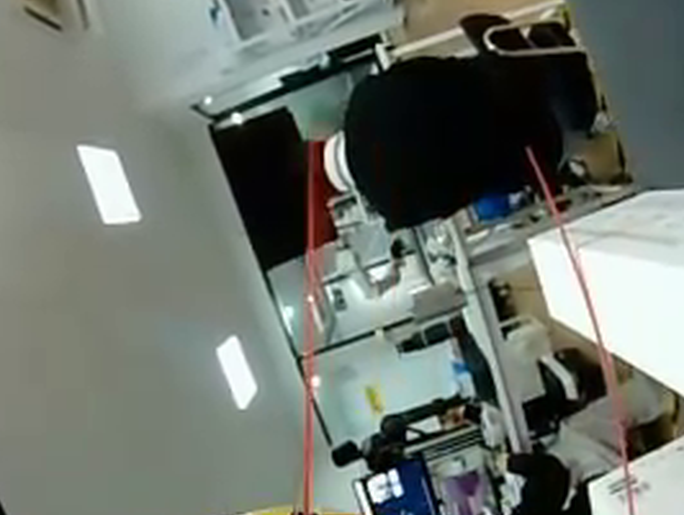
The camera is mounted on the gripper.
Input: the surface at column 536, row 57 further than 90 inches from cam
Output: no
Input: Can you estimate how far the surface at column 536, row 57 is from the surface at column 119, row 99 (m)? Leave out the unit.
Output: 3.96
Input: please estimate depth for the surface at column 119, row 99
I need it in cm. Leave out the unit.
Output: 423
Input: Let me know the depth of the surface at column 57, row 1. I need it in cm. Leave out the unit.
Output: 347
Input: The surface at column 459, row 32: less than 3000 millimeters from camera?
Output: yes
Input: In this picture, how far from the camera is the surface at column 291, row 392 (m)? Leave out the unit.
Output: 6.30
